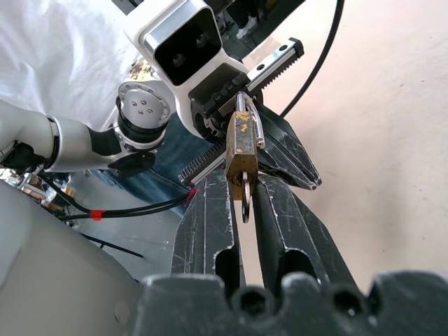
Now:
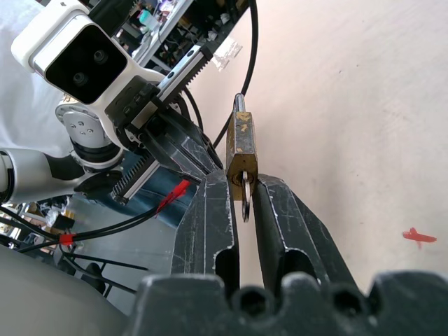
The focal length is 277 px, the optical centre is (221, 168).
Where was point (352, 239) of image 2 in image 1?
[412, 252]
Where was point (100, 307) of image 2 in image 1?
[131, 287]
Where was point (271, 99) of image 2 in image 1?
[319, 104]
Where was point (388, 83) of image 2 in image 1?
out of view
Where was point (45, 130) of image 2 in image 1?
[79, 104]
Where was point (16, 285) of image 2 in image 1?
[60, 253]
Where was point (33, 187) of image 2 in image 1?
[74, 158]
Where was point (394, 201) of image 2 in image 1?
out of view
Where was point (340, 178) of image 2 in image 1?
[400, 190]
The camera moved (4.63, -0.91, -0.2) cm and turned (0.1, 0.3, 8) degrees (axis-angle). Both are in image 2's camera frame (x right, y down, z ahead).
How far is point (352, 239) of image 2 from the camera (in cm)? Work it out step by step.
In image 1: (412, 252)
Lens distortion: small
Without the rotation = (412, 252) rotated by (-0.1, -0.3, -8) degrees = (420, 225)
Disparity in x = 420 - 352 = 68 px
Pixels from centre = 420 - 221 = 199 px
Depth = (focal length · move right - pixels from centre · move ahead) / disparity = (277 · 4.63 - 199 · (-0.2)) / 68 = (1282.51 - (-39.8)) / 68 = 1322.31 / 68 = 19.4 cm
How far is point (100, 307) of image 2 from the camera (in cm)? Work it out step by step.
In image 1: (131, 287)
Lens distortion: small
Without the rotation = (131, 287) rotated by (-0.1, -0.3, -8) degrees = (147, 299)
Disparity in x = 147 - 100 = 47 px
Pixels from centre = 147 - 221 = -74 px
Depth = (focal length · move right - pixels from centre · move ahead) / disparity = (277 · 4.63 - (-74) · (-0.2)) / 47 = (1282.51 - 14.8) / 47 = 1267.71 / 47 = 27.0 cm
